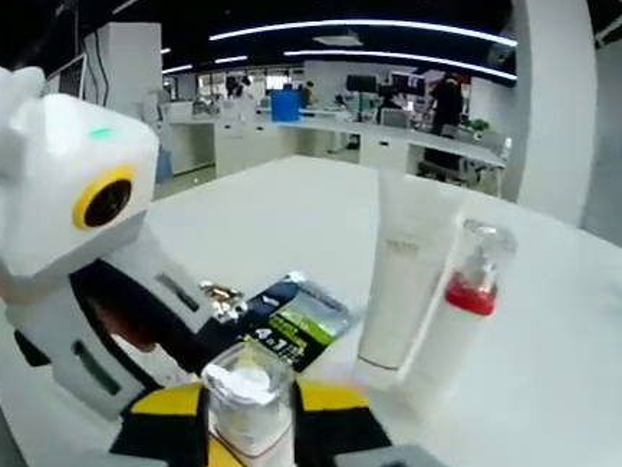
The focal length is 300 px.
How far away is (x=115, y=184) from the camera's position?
0.274ft

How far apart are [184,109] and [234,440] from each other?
12.817 feet

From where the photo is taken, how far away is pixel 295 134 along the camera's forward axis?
289.6cm

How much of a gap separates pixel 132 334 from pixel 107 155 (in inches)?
4.15

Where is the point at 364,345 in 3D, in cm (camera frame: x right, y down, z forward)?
(4.7, 9.2, 23.8)

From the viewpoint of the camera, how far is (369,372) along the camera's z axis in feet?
0.785

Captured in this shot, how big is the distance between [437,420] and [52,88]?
3.185ft

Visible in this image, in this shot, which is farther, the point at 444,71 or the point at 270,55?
the point at 270,55

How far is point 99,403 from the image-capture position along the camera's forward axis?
8.0cm

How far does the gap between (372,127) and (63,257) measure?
3.159m

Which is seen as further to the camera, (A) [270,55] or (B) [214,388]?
(A) [270,55]

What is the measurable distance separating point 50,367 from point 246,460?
25.6cm

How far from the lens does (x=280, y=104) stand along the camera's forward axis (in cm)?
280.7

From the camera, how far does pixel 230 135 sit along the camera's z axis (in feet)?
9.304

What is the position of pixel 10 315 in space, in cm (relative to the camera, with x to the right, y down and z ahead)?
(-11.6, 3.2, 7.1)

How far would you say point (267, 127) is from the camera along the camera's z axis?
104.69 inches

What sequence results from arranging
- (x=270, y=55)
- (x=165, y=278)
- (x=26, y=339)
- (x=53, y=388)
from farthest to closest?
1. (x=270, y=55)
2. (x=53, y=388)
3. (x=165, y=278)
4. (x=26, y=339)

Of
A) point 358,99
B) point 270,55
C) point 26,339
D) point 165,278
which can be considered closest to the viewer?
point 26,339

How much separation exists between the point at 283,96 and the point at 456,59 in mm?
4008

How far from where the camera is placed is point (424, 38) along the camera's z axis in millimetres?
4413

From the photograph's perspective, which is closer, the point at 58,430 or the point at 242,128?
the point at 58,430

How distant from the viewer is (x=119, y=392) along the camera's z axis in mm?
88

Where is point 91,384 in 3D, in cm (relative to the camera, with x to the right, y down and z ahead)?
(-8.2, 5.9, 8.2)
